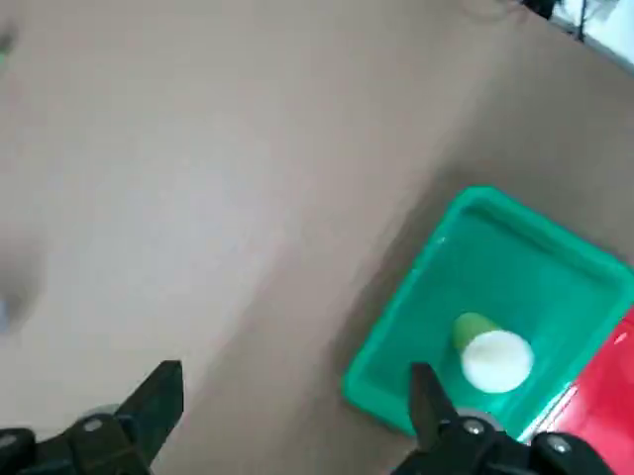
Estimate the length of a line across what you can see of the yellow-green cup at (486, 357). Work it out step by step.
Actual size ≈ 6.8 cm
Edge pixels: (471, 385), (502, 328)
Apparent size = √((502 − 471)² + (385 − 328)²) = 65 px
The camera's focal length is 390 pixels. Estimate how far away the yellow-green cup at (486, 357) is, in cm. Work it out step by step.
Distance = focal length × actual size ÷ apparent size = 390 × 6.8 ÷ 65 = 40.8 cm
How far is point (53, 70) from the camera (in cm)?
45.4
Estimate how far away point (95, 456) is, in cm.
8.0
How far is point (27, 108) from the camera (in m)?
0.463
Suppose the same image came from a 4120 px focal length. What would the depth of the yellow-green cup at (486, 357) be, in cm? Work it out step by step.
Distance = focal length × actual size ÷ apparent size = 4120 × 6.8 ÷ 65 = 431.0 cm
